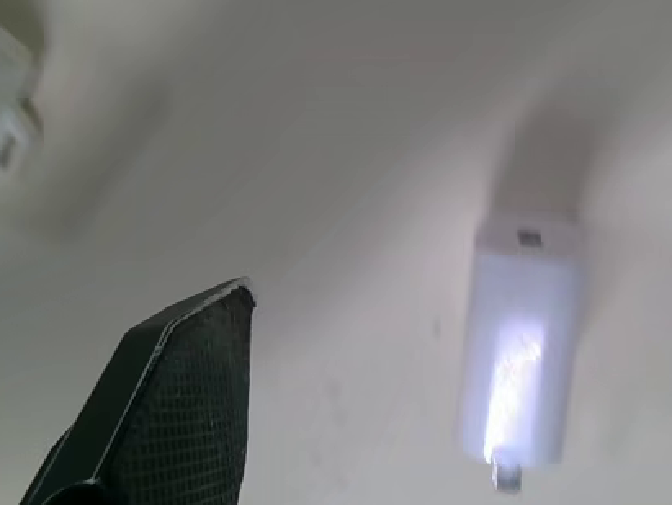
1. Estimate the distance from the camera to the charger @ x=520, y=357. Tell me briefly.
It's 0.133 metres away.
2. Give the depth of point x=190, y=451 relative to the camera. Tell me briefly.
It's roughly 0.079 metres from the lens.
3. the depth at point x=599, y=409? Tell me briefly.
Estimated at 0.133 metres.
4. point x=522, y=249 vs point x=152, y=500, which is further away
Tell me briefly.
Point x=522, y=249 is the farther one.
5. I need to know if point x=456, y=185 is closer than 0.2 metres to the camera. Answer yes or no.
yes
6. What's the camera depth reading for point x=548, y=201? Tell me briefly.
Roughly 0.134 metres from the viewpoint.
7. Point x=667, y=154 is how far from the camera? Tell me briefly.
The camera is 0.127 metres from point x=667, y=154.
8. Q: distance between point x=190, y=451 and the charger @ x=520, y=357? Tell me briefly.
Just about 0.077 metres.
